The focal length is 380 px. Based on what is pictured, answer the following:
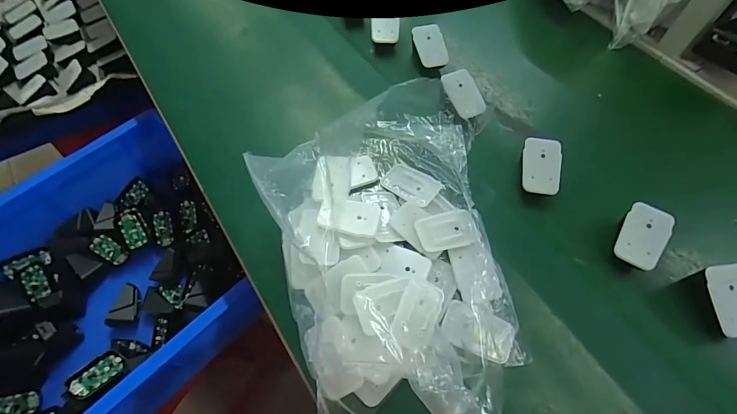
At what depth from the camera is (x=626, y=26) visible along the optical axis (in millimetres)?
572

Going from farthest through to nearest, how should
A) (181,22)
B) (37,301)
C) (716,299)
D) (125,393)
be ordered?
1. (181,22)
2. (37,301)
3. (125,393)
4. (716,299)

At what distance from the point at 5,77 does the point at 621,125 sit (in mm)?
1165

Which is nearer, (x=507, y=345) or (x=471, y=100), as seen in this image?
(x=507, y=345)

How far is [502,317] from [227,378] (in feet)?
2.343

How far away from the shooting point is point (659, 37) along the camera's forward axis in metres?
0.580

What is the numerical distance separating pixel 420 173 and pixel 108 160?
20.94 inches

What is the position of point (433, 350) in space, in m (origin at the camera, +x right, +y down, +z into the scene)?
(0.062, 0.139, 0.363)

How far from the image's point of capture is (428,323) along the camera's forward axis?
0.375m

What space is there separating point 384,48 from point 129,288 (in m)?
0.564

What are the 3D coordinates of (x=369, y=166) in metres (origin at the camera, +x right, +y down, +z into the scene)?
(0.001, -0.051, 0.472)

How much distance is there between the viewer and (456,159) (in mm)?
454

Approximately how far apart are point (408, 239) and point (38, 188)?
0.596 meters

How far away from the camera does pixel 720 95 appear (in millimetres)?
549

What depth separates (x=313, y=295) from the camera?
0.390 m

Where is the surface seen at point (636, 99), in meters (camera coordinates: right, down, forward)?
(0.458, -0.185, 0.645)

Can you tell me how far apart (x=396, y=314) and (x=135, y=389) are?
1.139ft

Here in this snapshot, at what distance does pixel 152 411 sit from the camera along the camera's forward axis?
545mm

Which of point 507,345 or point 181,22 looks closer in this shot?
point 507,345

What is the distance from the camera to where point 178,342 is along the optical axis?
1.597 ft

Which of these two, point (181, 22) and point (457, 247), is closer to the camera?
point (457, 247)

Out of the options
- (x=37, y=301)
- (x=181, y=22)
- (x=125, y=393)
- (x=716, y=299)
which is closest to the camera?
(x=716, y=299)

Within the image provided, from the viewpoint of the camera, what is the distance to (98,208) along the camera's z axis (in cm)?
67.3
